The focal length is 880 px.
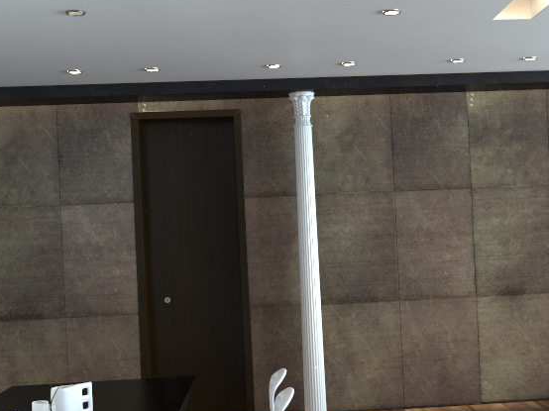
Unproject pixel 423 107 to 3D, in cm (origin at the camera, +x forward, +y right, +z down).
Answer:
(807, 138, -91)

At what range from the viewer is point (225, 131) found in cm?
826

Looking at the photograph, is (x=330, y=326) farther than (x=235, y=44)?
Yes

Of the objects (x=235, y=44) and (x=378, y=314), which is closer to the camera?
(x=235, y=44)

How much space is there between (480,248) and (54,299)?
3.88 m

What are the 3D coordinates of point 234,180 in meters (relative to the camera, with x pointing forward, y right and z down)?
(8.25, -0.37, -0.23)

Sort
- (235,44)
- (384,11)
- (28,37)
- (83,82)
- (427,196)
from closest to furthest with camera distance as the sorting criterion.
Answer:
(384,11), (28,37), (235,44), (83,82), (427,196)

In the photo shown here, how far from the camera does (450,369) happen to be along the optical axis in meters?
7.98

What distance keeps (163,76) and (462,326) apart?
3.49m

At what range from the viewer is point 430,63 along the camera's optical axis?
23.6ft

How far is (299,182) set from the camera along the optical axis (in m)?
7.74

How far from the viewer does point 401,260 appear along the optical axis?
8.01 metres

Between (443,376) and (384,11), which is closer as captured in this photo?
(384,11)

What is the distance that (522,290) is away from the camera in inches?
315

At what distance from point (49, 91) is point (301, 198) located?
7.61ft

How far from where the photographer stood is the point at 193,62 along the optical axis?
269 inches

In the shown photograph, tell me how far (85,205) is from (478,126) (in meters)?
3.65

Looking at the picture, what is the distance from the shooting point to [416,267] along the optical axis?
8.01 meters

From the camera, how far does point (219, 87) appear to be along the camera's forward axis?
25.0 ft

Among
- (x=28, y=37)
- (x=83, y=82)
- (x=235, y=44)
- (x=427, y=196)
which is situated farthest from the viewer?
(x=427, y=196)

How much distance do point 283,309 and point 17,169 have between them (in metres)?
2.68

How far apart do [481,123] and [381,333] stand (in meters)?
2.15

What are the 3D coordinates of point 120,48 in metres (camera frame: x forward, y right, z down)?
(6.25, -1.07, -1.10)
